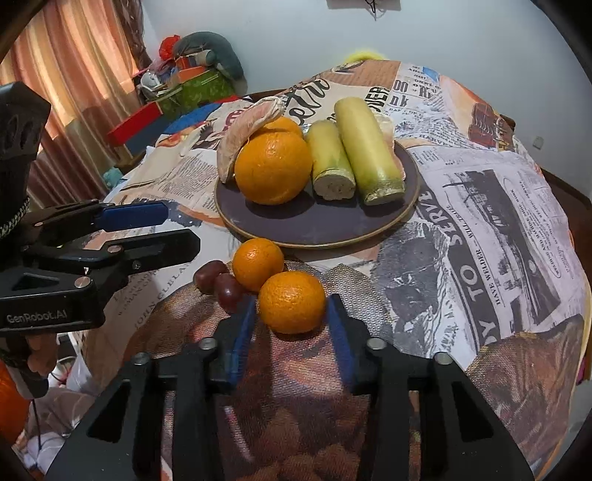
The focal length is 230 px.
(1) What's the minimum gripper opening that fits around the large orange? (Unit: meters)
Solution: Close to 0.066m.
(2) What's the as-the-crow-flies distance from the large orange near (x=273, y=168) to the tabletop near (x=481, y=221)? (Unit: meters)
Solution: 0.178m
